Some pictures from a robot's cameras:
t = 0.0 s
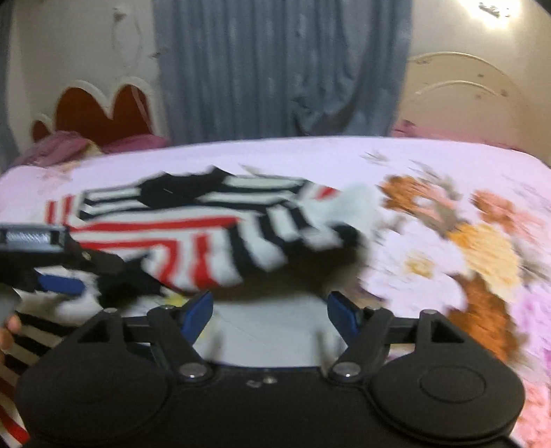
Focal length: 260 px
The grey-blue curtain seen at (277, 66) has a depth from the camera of 52 in.
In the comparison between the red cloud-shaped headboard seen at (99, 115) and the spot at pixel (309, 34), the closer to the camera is the spot at pixel (309, 34).
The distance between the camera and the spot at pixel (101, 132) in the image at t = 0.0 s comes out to 61 in.
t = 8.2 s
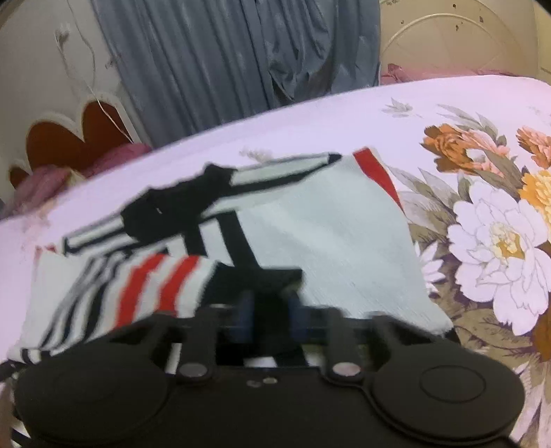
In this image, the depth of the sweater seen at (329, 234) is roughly 8 in.
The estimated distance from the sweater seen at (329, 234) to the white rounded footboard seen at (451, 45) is 75 in.
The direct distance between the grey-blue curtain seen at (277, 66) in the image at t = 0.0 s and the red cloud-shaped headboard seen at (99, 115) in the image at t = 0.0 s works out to 52 in.
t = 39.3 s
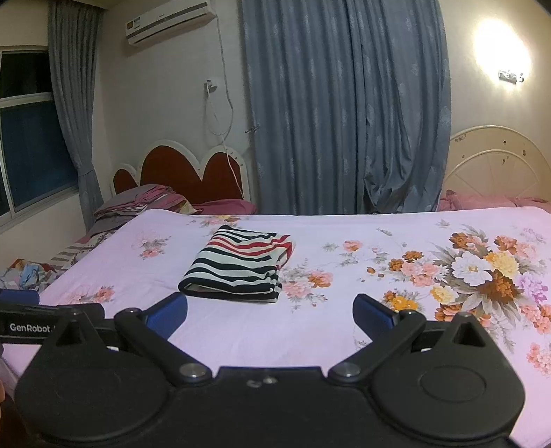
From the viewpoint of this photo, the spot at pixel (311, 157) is 73 in away.
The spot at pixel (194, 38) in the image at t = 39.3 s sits 68 in from the camera.
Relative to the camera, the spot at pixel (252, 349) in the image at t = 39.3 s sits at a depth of 15 in.
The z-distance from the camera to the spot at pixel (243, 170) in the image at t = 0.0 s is 17 in.
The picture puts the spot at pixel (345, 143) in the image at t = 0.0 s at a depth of 20 in.
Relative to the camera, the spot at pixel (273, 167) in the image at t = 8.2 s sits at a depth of 12 in.
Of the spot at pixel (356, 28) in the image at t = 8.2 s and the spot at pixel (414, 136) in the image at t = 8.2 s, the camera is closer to the spot at pixel (414, 136) in the image at t = 8.2 s.
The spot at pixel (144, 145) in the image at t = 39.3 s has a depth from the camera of 85 in.
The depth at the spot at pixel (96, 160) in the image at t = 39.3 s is 83 in.
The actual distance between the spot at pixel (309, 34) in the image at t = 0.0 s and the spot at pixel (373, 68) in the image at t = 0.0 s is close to 16 in.
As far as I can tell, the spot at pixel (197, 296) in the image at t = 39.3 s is 22 in from the camera.
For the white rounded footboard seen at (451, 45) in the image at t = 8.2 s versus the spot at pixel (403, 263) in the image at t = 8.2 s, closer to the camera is the spot at pixel (403, 263) in the image at t = 8.2 s.
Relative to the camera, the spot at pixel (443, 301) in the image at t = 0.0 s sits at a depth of 8 in.
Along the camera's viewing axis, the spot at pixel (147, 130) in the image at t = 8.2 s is 54 in out.
